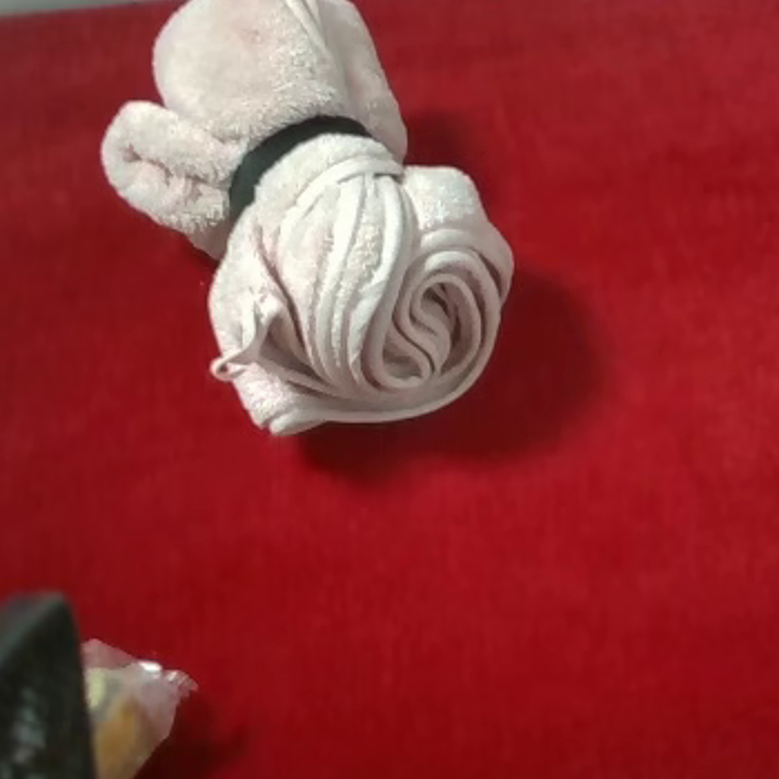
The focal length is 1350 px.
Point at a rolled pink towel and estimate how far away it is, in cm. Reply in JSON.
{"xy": [328, 230], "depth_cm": 42.9}
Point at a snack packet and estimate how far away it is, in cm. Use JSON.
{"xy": [125, 722], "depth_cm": 38.2}
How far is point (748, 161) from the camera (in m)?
0.57
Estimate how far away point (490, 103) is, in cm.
59.9
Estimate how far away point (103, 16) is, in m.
0.65
